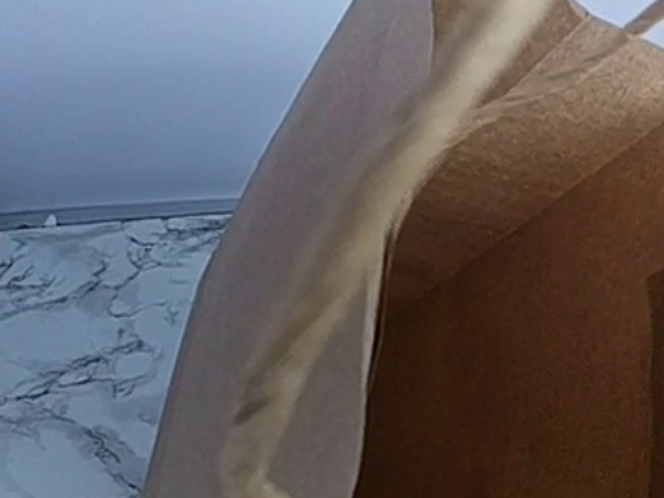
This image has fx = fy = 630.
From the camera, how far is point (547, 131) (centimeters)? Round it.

About 20 cm.

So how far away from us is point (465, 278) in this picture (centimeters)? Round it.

About 26 cm.

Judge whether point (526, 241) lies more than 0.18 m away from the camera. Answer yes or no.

Yes.

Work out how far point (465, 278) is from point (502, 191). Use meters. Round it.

About 0.05 m.

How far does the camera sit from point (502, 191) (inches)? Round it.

About 9 in.

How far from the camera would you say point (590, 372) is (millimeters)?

About 196 mm.

